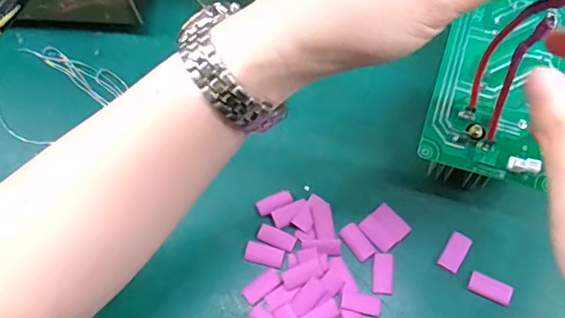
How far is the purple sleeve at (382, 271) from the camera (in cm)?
33.8
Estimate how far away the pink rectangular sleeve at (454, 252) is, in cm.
34.1
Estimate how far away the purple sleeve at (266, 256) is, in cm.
34.7
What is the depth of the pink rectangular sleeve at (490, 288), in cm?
33.1
